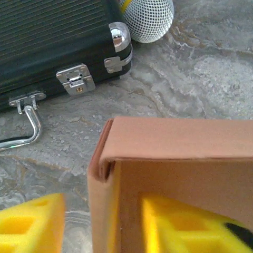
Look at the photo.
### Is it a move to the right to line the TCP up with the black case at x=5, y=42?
No

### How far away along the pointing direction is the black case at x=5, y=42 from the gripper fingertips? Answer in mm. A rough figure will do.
Something like 114 mm.

